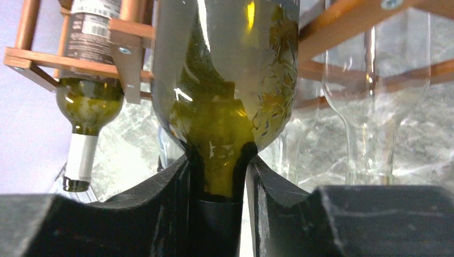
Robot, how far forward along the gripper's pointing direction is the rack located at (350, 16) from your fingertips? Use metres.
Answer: 0.021 metres
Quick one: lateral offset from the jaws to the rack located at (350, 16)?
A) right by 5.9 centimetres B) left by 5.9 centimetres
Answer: A
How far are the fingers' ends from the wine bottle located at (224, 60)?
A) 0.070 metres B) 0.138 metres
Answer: A
